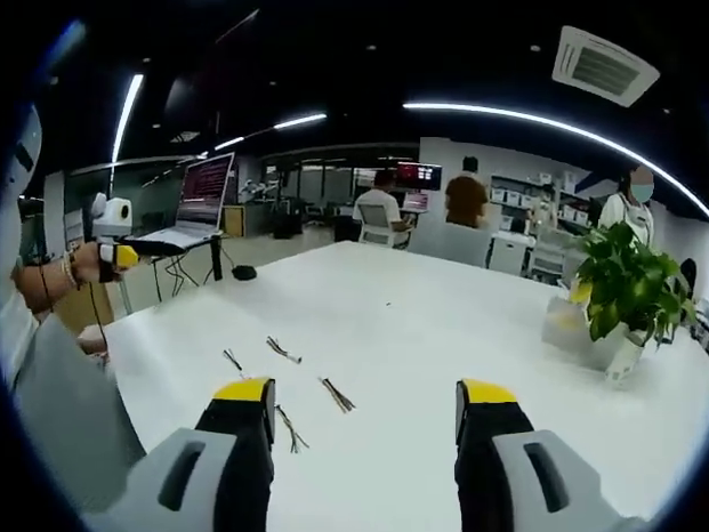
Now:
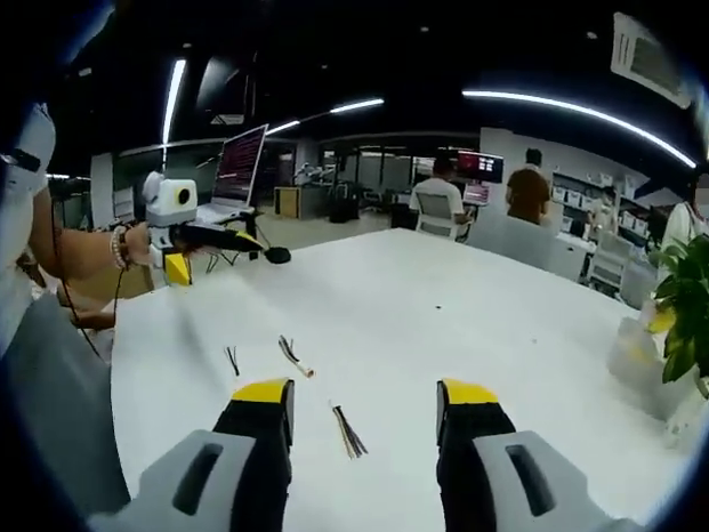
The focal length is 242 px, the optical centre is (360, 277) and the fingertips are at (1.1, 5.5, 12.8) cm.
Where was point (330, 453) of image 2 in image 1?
[323, 413]
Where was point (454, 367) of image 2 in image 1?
[412, 350]
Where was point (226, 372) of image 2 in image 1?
[228, 369]
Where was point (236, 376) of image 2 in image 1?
[239, 370]
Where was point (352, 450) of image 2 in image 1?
[344, 407]
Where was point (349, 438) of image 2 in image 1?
[340, 400]
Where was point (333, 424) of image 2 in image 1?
[324, 392]
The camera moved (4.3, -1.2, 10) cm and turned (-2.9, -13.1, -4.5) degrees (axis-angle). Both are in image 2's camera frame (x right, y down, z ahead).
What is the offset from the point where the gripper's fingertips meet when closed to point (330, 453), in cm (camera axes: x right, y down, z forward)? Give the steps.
In image 1: (323, 413)
Lens distortion: too large to triangulate
Depth by eye ≈ 19.3 cm
Right of the camera ≈ -3.0 cm
Down from the camera ≈ 17.7 cm
Offset = (right, down, depth) − fingertips = (-3.0, 17.7, 19.3) − (1.1, 5.5, 12.8) = (-4.1, 12.2, 6.5) cm
If I closed now, would that point be between the fingertips? no
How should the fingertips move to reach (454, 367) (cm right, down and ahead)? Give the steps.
In image 1: (412, 350)
Lens distortion: too large to triangulate
Depth by eye ≈ 31.7 cm
Right of the camera ≈ 13.9 cm
Down from the camera ≈ 13.1 cm
Offset = (right, down, depth) − fingertips = (13.9, 13.1, 31.7) − (1.1, 5.5, 12.8) = (12.8, 7.6, 18.9) cm
If I closed now, would that point be between the fingertips? no
